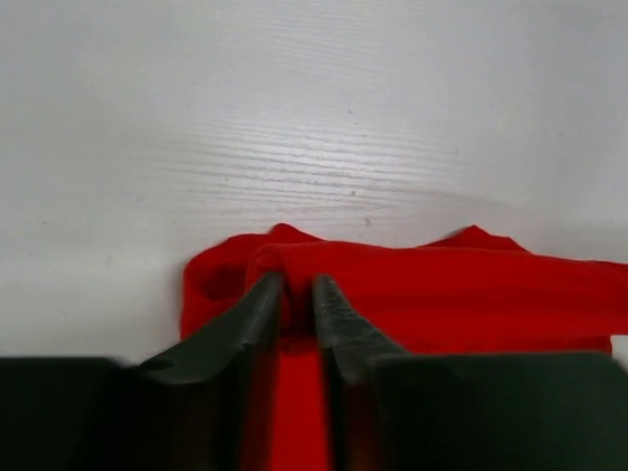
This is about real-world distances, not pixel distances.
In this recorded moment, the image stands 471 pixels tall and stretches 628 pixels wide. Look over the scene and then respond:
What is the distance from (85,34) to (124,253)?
4.43 inches

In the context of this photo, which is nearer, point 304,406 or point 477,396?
point 477,396

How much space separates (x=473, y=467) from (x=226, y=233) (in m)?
0.22

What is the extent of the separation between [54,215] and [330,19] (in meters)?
0.18

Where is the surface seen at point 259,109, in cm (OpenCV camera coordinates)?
(-3.0, -7.0, 24.2)

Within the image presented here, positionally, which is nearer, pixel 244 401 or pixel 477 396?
pixel 477 396

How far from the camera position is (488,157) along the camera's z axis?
0.28 m

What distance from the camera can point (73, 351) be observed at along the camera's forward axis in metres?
0.21

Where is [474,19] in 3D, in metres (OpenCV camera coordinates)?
(0.105, -0.142, 0.284)

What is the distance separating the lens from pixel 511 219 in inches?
11.41

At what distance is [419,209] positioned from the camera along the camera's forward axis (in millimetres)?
270

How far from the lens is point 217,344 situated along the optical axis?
0.281 feet

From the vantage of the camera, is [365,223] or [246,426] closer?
[246,426]

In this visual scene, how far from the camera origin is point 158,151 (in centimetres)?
22.6

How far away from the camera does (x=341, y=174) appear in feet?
0.84

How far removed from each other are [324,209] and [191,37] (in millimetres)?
118

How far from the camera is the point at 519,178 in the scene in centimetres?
29.2

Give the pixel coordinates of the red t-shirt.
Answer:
(454, 285)
